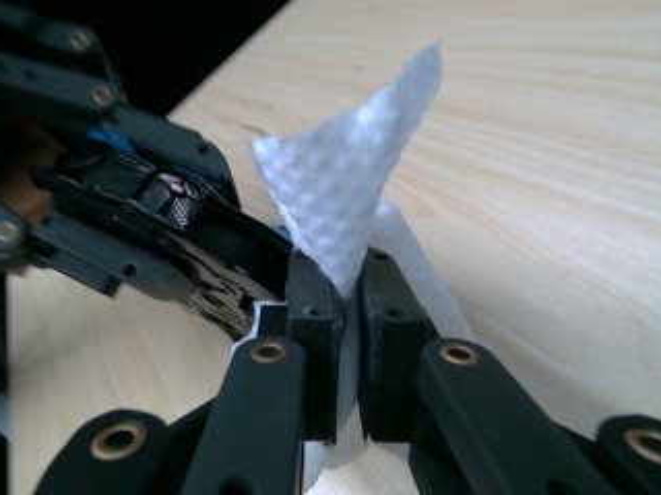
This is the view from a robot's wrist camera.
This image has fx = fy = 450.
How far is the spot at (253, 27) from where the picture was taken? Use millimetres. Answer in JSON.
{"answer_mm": 577}

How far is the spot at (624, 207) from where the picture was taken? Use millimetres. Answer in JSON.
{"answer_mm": 169}

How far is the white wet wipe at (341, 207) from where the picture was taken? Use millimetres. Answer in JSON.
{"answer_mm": 88}

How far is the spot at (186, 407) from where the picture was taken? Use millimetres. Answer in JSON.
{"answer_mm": 210}

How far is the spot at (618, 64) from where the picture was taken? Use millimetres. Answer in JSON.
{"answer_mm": 212}

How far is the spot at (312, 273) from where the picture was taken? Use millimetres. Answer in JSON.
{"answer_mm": 91}

